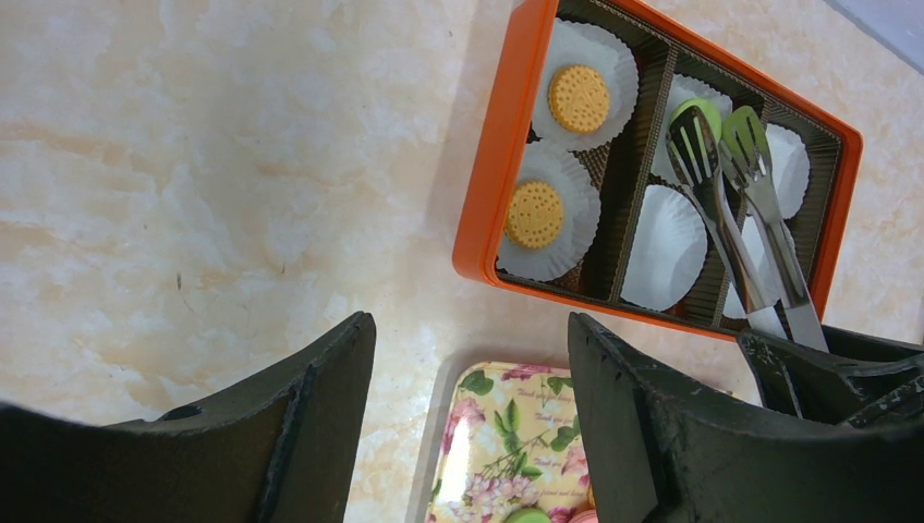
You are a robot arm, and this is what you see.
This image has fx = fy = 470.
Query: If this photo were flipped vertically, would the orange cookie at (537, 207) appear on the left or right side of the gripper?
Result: Right.
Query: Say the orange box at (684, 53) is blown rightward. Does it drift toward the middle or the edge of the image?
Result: The edge.
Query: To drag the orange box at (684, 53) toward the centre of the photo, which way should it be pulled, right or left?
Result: Left.
